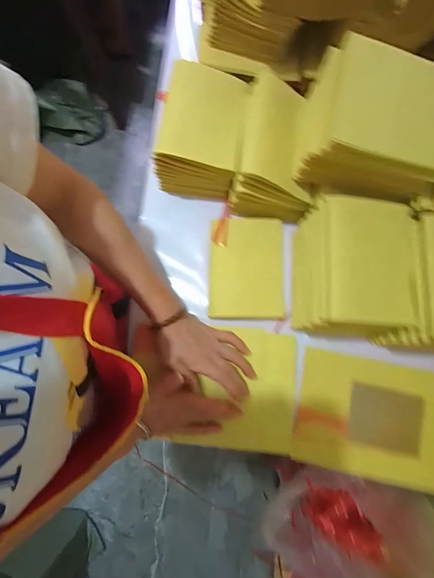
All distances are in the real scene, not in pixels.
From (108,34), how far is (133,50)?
0.493 ft

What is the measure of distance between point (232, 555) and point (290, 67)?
1.681m

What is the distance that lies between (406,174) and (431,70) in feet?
0.376

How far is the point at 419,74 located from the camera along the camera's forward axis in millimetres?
318

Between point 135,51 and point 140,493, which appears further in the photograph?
point 135,51

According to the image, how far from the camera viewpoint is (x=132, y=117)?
5.244 feet

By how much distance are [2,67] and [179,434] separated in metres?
0.410

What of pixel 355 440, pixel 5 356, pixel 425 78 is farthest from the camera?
pixel 355 440

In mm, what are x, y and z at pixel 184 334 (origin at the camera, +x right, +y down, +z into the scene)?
(-43, 58, 352)

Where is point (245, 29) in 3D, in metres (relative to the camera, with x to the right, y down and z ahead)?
(0.043, -0.384, 0.403)

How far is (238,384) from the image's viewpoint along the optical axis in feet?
1.186

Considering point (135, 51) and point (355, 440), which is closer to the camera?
point (355, 440)

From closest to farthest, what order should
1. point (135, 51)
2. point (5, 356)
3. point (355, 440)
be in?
point (5, 356) < point (355, 440) < point (135, 51)

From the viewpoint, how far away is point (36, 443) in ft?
0.551

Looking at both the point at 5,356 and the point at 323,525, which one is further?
the point at 323,525

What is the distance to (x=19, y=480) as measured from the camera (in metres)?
0.161

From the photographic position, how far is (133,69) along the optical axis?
169.9 centimetres

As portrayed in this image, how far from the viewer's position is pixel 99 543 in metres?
1.148

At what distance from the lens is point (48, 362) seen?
17.6cm

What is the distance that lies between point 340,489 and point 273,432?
0.452 ft

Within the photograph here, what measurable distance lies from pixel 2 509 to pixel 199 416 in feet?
0.715

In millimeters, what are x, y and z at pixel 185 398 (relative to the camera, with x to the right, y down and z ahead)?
(-38, 135, 336)

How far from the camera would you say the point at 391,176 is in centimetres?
33.3
